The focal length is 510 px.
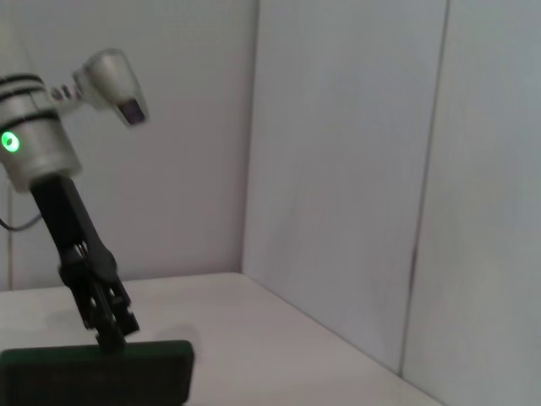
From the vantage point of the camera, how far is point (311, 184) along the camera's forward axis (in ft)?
2.516

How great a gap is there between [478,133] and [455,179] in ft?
0.175

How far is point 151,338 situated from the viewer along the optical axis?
0.653 metres

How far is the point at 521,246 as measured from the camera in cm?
47.1

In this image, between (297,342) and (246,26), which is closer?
(297,342)

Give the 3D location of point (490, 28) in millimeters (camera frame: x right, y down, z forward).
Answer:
(205, -168, 494)

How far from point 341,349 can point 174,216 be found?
38.6cm

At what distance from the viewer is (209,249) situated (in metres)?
0.956

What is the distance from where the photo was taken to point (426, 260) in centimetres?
57.3

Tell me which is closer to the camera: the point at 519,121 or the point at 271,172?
the point at 519,121

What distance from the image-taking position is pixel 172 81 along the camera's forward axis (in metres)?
0.843

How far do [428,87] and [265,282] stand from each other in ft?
1.532

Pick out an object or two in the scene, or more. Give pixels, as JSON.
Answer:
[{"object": "lid", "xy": [92, 373]}]

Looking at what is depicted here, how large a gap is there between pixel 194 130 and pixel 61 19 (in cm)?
26.1

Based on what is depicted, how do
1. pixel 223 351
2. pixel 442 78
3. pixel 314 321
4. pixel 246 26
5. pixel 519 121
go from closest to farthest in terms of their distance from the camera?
pixel 519 121, pixel 442 78, pixel 223 351, pixel 314 321, pixel 246 26

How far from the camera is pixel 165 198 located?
2.906ft

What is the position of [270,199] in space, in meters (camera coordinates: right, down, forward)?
(-0.009, -0.008, 0.876)

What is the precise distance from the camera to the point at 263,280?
0.909 meters
